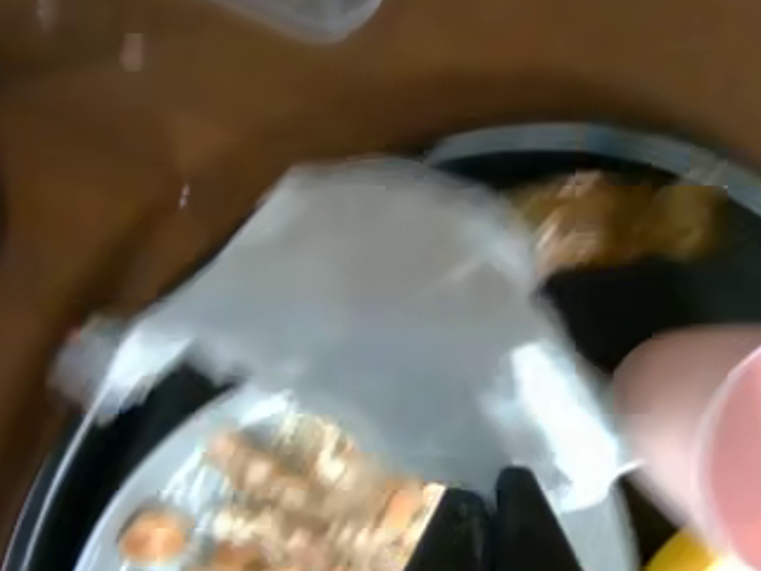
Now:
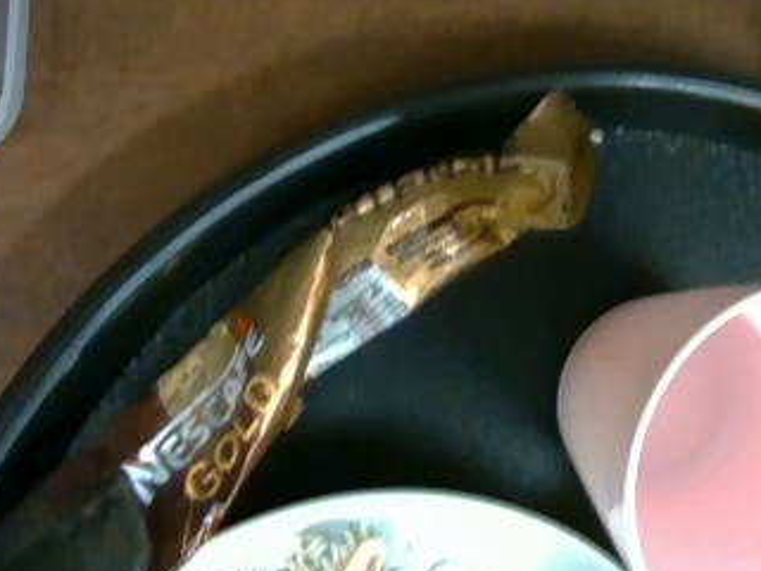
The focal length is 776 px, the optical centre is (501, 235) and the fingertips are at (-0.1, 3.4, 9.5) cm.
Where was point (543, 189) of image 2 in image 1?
[681, 228]
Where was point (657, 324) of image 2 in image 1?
[706, 350]
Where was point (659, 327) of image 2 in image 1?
[708, 352]
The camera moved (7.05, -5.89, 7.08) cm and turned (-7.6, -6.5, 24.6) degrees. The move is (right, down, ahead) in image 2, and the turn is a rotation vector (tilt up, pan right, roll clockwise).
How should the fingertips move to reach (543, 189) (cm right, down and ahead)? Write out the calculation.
Match in image 1: (681, 228)
Lens distortion: small
With the camera's turn undone = (681, 228) rotated by (7.6, 6.5, -24.6) degrees = (735, 28)
Disparity in x = 735 - 543 = 192 px
Pixels from centre = 735 - 501 = 234 px
Depth = (focal length * move right - pixels from centre * move ahead) / disparity = (776 * 7.05 - 234 * 7.08) / 192 = (5470.8 - 1656.72) / 192 = 3814.08 / 192 = 19.9 cm
Right of the camera = (x - centre x) * depth / focal length = (543 - 501) * 19.9 / 776 = 1.1 cm
Down from the camera = (y - centre y) * depth / focal length = (189 - 235) * 19.9 / 776 = -1.2 cm
Offset = (right, down, depth) - fingertips = (1.1, -1.2, 19.9) - (-0.1, 3.4, 9.5) = (1.2, -4.6, 10.4) cm
Is that point where the fingertips would close? no
